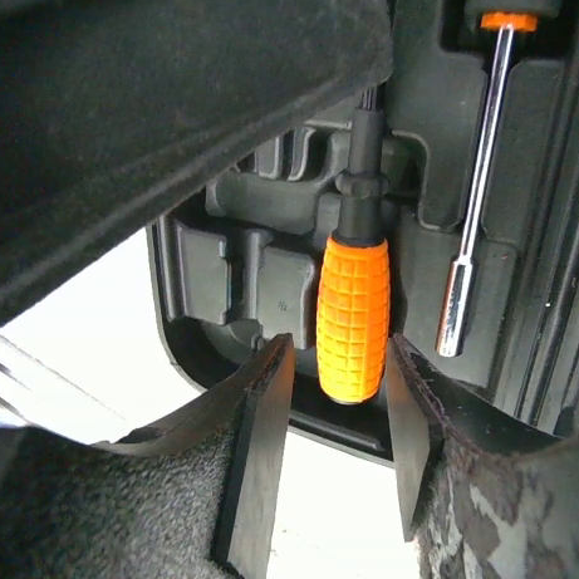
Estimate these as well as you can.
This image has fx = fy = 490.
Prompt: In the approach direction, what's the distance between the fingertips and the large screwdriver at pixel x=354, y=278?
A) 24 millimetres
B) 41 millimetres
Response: A)

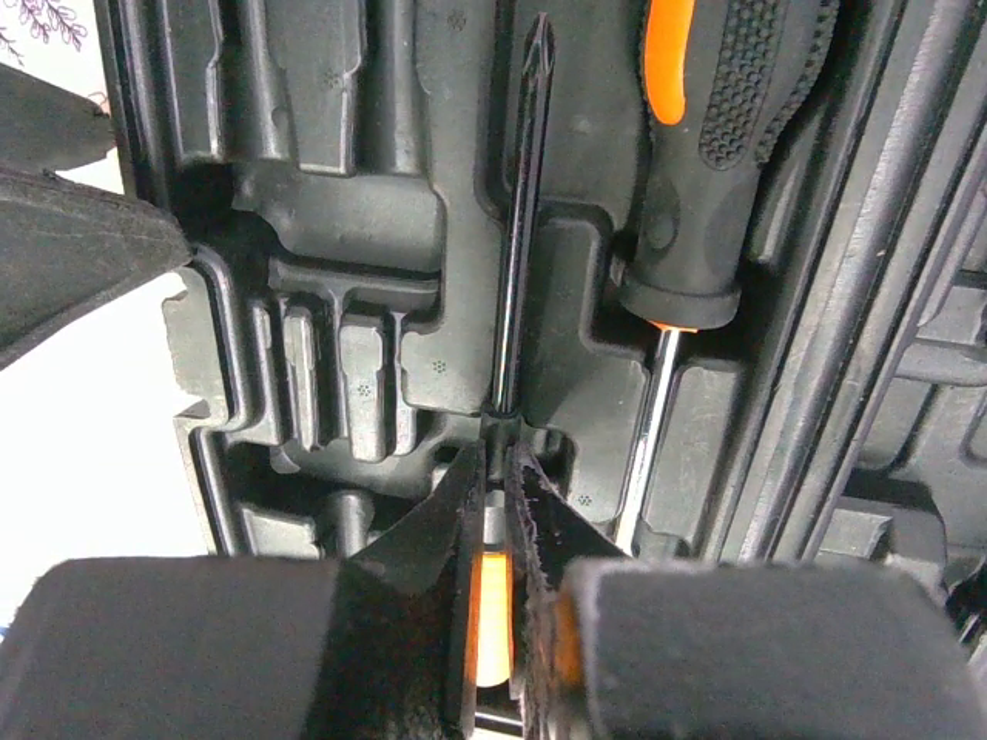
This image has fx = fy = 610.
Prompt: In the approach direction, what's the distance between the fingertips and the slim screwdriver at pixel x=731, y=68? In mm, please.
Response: 18 millimetres.

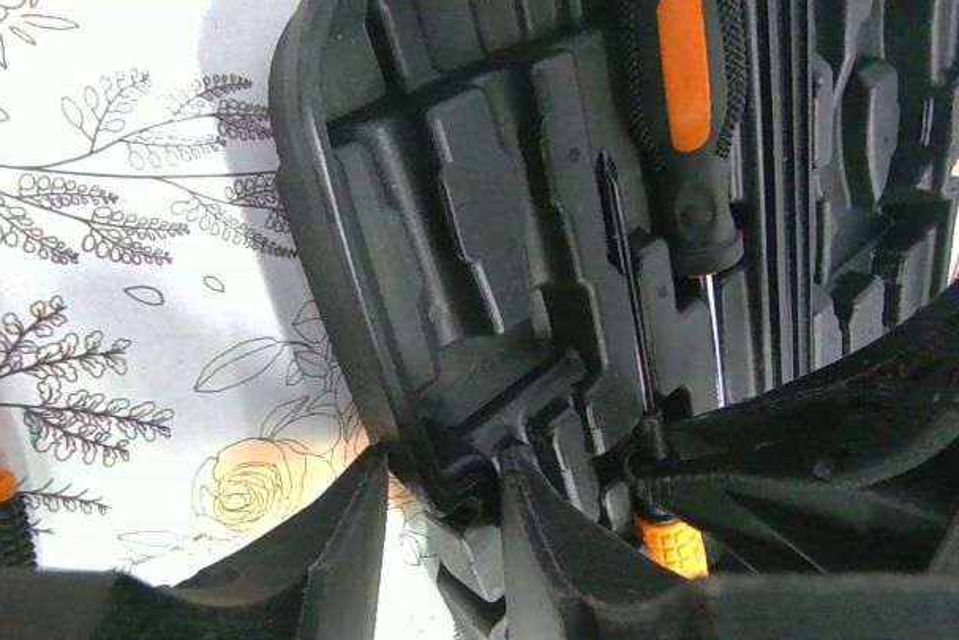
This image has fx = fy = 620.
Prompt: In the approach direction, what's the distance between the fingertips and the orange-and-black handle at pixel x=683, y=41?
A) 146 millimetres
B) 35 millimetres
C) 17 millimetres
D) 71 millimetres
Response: D)

